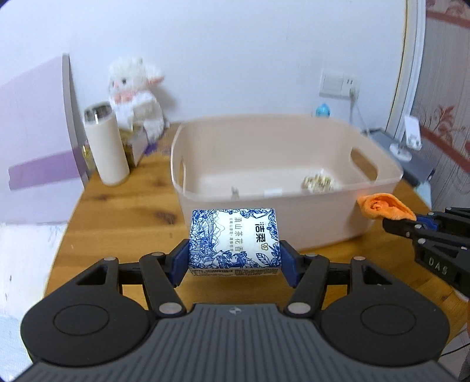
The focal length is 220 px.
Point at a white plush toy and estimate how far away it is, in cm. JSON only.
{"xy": [135, 97], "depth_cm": 45.0}
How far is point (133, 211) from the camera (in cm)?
33.6
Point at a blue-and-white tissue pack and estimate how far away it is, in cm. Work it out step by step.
Position in the image: (233, 239)
Endpoints: (190, 243), (279, 241)
Span in pixels = √((279 − 190)² + (243 − 241)²) = 89 px
True span ≈ 5.9 cm
Depth = focal length × true span ÷ span in pixels = 220 × 5.9 ÷ 89 = 14.6 cm
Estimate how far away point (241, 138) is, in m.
0.365
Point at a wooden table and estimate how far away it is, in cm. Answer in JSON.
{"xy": [117, 223], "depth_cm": 31.2}
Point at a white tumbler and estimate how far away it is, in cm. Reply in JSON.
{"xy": [106, 144], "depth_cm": 33.6}
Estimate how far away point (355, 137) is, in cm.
33.1
